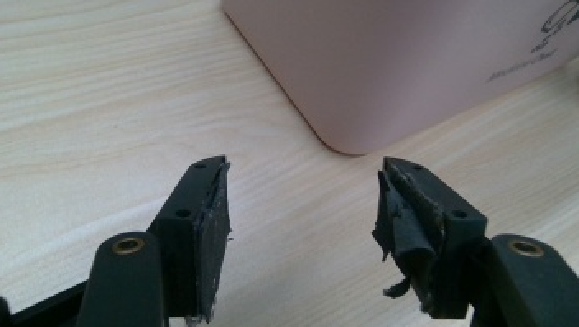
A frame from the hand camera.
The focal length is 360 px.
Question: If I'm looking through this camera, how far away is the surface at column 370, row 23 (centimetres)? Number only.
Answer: 12.4

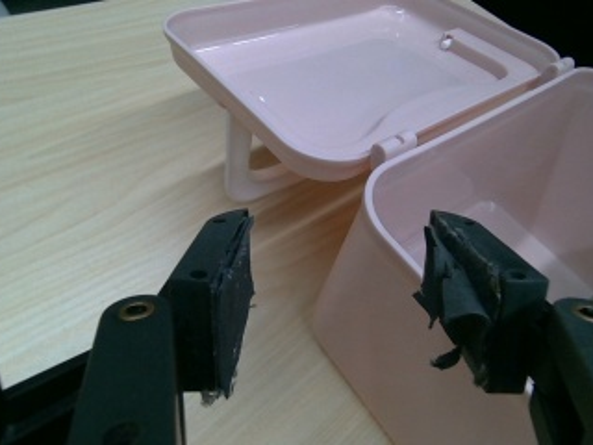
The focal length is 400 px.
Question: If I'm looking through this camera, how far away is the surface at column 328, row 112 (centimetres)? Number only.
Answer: 22.8

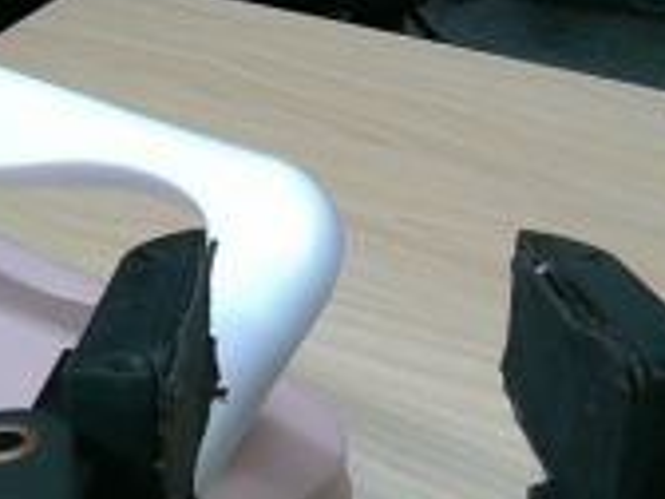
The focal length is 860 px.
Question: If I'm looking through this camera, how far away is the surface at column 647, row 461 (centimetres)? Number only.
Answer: 7.2

